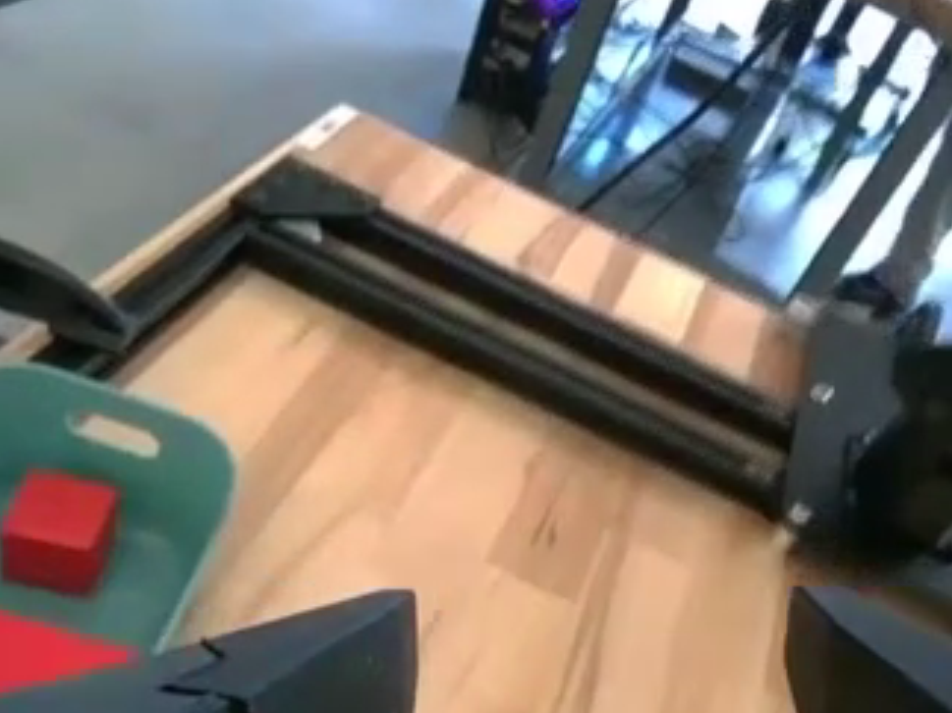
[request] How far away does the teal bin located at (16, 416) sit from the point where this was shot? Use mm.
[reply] About 336 mm.
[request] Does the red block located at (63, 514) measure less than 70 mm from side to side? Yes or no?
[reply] Yes.
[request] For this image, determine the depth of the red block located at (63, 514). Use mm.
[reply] About 330 mm.
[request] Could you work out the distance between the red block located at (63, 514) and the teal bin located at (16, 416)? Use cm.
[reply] About 4.0 cm.
